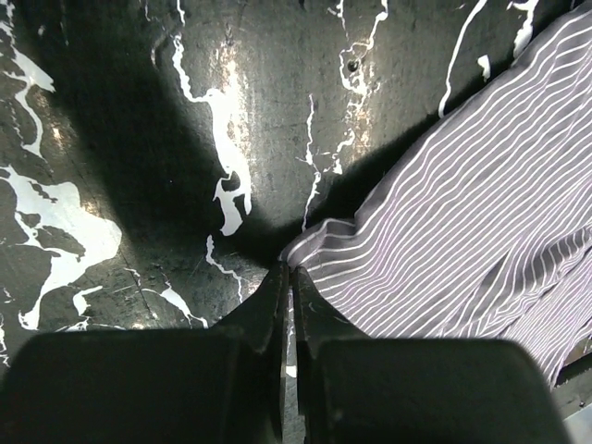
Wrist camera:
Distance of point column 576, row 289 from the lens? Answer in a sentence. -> From the lens, point column 576, row 289 is about 0.293 m away.
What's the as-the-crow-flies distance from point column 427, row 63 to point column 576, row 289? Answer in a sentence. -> From point column 427, row 63 to point column 576, row 289 it is 0.267 m.
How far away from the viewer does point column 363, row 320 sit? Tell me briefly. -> The depth of point column 363, row 320 is 0.088 m.
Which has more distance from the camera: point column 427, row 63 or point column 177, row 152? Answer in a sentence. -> Of point column 177, row 152 and point column 427, row 63, the one with the larger depth is point column 427, row 63.
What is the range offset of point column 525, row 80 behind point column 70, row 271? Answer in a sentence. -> The extra depth of point column 525, row 80 over point column 70, row 271 is 0.031 m.
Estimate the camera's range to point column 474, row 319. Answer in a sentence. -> The distance between the lens and point column 474, row 319 is 0.235 m.
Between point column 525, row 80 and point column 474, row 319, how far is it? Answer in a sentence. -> distance from point column 474, row 319 to point column 525, row 80 is roughly 0.151 m
